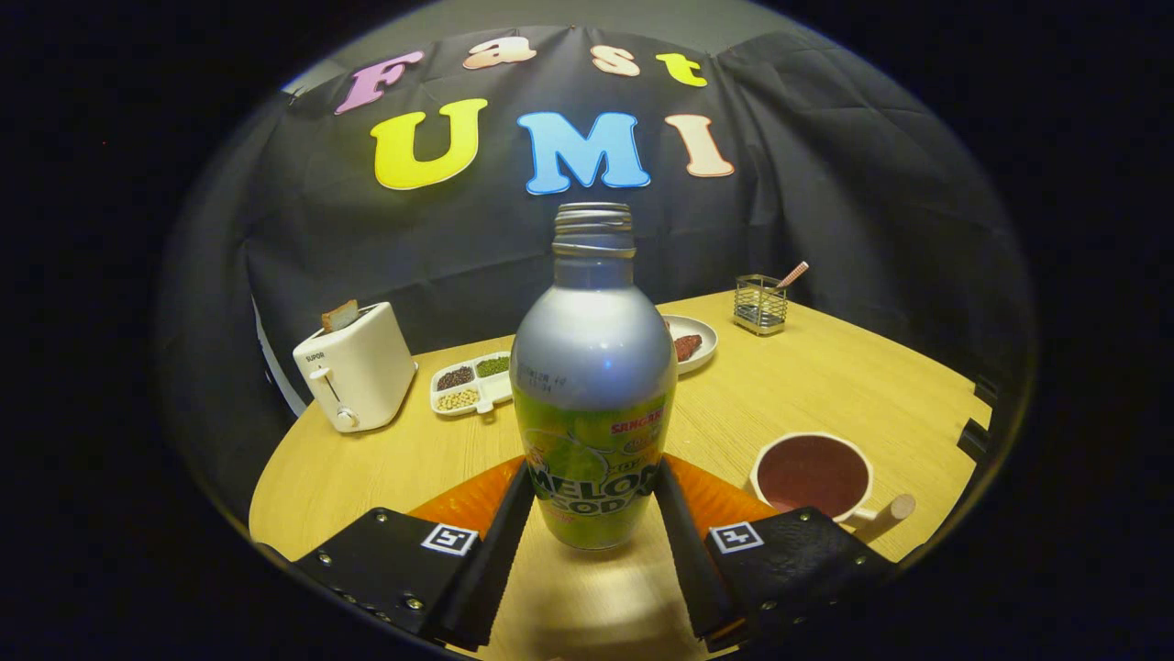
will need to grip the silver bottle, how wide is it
0.056 m
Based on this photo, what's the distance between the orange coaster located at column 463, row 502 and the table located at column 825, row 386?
0.394 m
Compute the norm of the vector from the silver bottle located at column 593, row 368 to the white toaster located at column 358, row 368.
0.383 m
